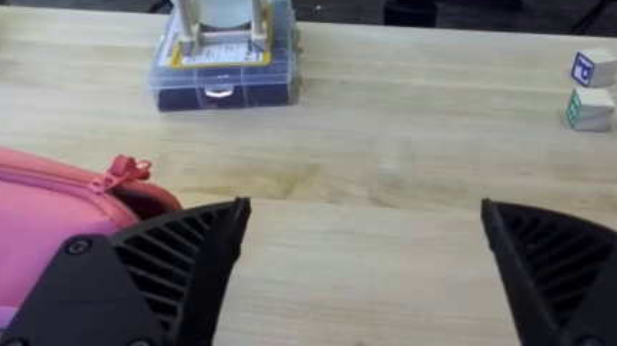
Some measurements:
From this vantage point, how far off is pixel (499, 12)? No need to be exact. Spell it out.
Answer: Two hundred twenty-nine centimetres.
Kindly provide the distance between pixel (141, 87) and pixel (593, 23). No need to be exact. Spell it out.
Answer: Two hundred ten centimetres.
Pick the nearer of pixel (335, 93) and pixel (0, 202).
Answer: Pixel (0, 202).
Compare the depth of pixel (203, 101) and pixel (593, 23); which is closer to the camera?
Answer: Pixel (203, 101).
